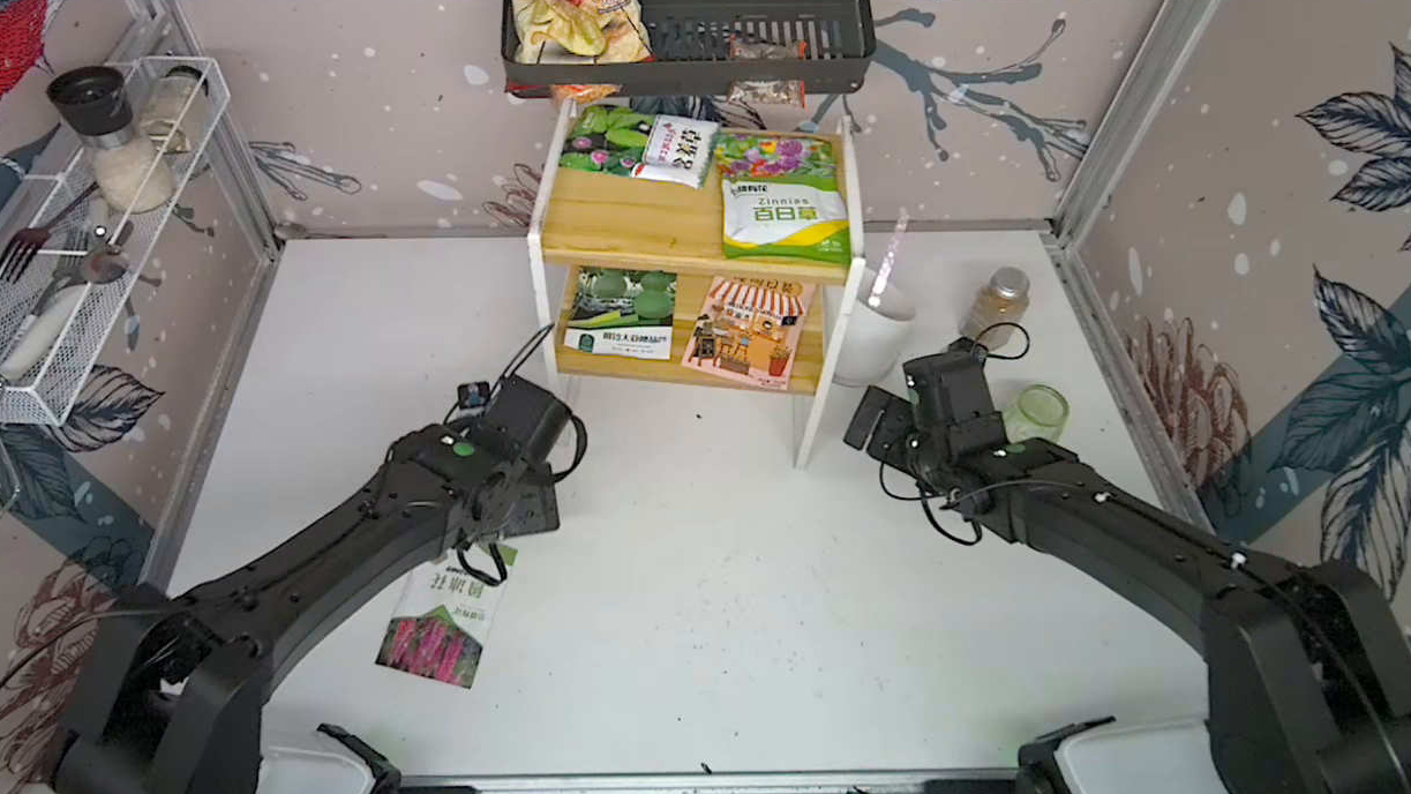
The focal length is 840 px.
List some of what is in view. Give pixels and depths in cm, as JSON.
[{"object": "wooden two-tier shelf", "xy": [682, 254], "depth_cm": 75.5}, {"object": "white cup", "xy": [897, 304], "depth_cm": 102.8}, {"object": "pink straw spoon", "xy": [880, 281], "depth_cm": 103.5}, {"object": "dark green lower seed bag", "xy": [629, 315], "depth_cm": 92.9}, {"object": "pink shop picture packet", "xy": [752, 330], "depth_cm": 91.0}]
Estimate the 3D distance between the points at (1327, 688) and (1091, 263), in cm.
88.4
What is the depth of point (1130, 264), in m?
1.143
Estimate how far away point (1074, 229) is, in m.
1.247
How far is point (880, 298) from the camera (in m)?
1.032
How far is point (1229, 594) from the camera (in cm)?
46.6
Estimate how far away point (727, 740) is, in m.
0.803
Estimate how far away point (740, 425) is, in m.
1.020
